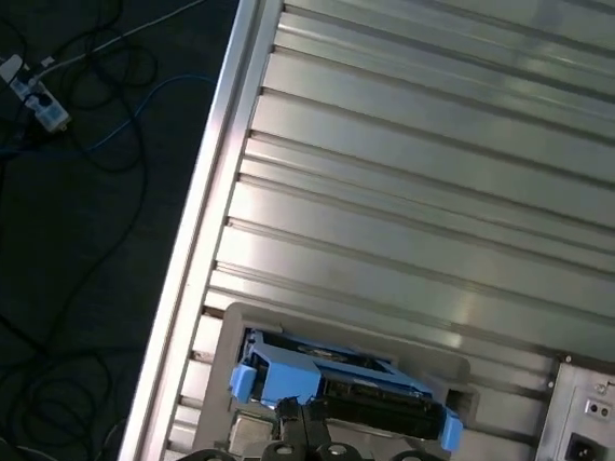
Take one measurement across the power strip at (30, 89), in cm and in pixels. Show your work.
Actual size ≈ 23.7 cm
Edges: (6, 61), (62, 128)
Size in the image = √((62 - 6)² + (128 - 61)²) = 87 px
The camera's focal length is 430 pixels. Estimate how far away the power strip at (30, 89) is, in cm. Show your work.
Distance = focal length · actual size / size in the image = 430 · 23.7 / 87 = 117.1 cm
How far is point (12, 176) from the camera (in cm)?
115.8
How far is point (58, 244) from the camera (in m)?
1.161
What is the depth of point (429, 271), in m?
0.373
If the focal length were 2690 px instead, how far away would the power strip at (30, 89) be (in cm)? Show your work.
Distance = focal length · actual size / size in the image = 2690 · 23.7 / 87 = 732.8 cm
